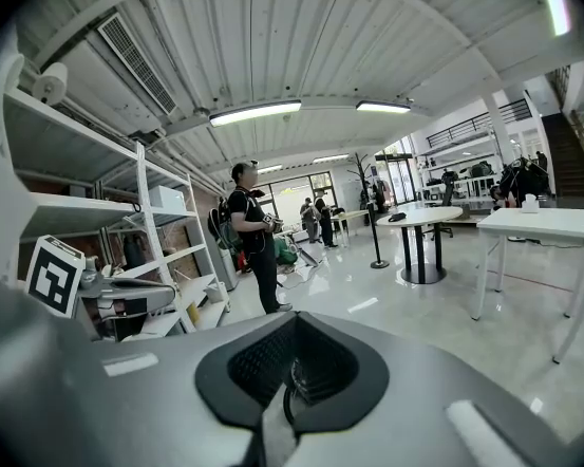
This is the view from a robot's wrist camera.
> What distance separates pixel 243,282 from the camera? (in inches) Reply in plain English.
The camera is separated from pixel 243,282 by 120.8 in.
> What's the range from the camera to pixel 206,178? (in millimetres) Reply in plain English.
Pixel 206,178 appears at a camera distance of 3390 mm.
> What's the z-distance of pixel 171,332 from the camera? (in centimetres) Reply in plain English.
Looking through the camera, pixel 171,332 is about 113.4 cm away.
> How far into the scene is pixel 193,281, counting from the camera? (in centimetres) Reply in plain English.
The range from the camera to pixel 193,281 is 175.4 cm.
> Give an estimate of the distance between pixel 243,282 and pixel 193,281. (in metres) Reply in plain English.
Pixel 243,282 and pixel 193,281 are 1.394 m apart.
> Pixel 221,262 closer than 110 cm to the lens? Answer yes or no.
no
